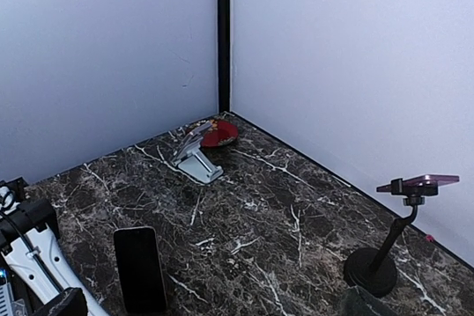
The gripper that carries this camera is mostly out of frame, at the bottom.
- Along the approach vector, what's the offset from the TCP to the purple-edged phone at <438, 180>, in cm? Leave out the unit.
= 21.5
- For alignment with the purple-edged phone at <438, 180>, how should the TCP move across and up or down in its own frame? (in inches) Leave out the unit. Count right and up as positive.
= 11.7, -3.2
